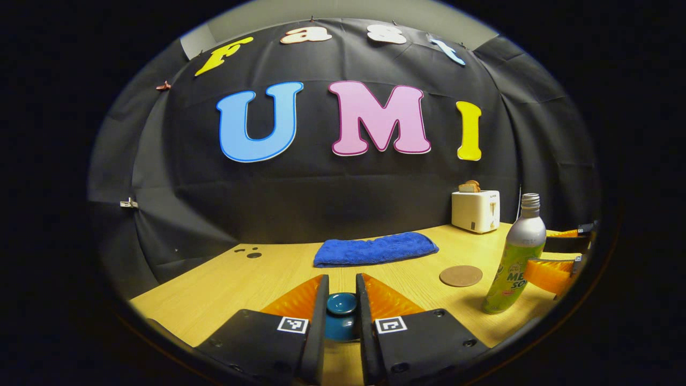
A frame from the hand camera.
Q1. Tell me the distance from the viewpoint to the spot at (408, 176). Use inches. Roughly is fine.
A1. 23 in

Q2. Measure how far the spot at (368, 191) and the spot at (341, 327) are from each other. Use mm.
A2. 531 mm

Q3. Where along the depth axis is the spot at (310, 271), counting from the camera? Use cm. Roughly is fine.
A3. 41 cm

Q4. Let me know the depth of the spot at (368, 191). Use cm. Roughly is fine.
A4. 59 cm

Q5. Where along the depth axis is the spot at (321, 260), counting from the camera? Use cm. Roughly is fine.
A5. 43 cm

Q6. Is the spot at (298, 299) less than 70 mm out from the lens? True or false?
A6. false

